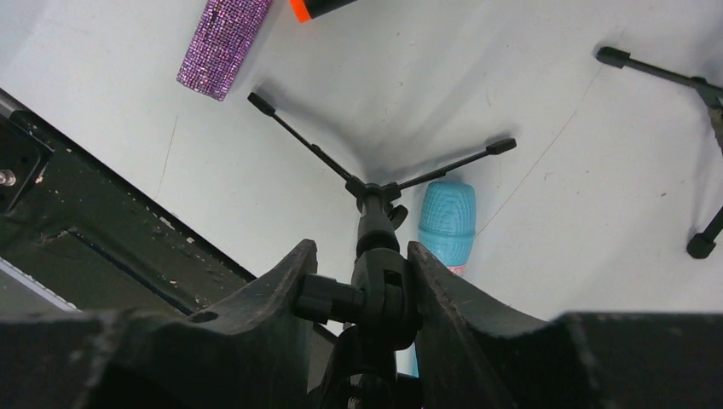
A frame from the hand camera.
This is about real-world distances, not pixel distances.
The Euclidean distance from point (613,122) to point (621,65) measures 0.045 m.
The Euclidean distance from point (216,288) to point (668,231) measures 0.402 m.
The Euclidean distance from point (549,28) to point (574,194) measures 0.137 m.
